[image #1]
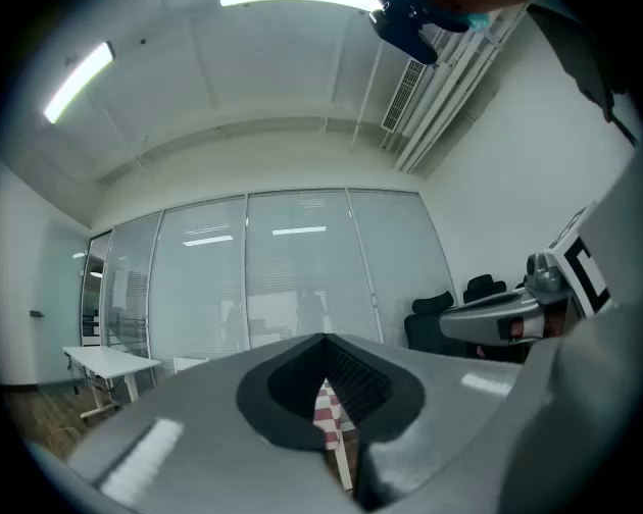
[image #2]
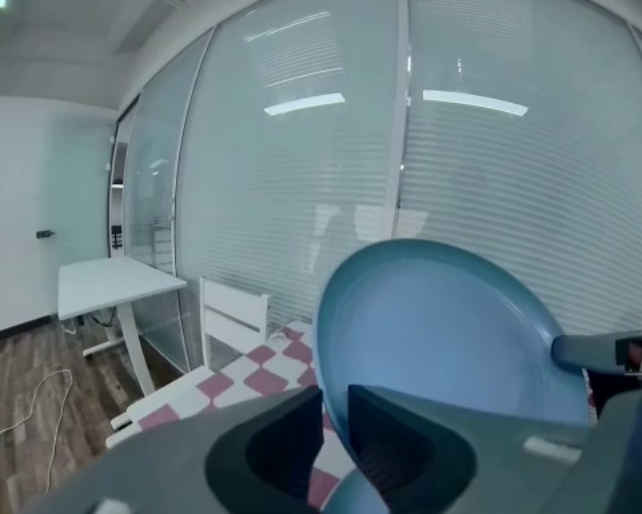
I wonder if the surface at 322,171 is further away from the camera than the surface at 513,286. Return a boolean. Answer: true
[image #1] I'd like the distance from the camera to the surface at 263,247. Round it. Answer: 1.3 m
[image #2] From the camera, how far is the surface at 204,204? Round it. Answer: 0.8 m
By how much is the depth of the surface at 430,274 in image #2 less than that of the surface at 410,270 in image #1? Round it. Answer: 1.2 m
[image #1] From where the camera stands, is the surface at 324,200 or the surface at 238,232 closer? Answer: the surface at 238,232
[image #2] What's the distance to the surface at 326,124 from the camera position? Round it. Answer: 0.6 m
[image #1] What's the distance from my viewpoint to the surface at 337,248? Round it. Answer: 1.4 m
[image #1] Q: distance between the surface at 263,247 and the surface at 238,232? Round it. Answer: 0.3 m
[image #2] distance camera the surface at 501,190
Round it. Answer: 0.4 m
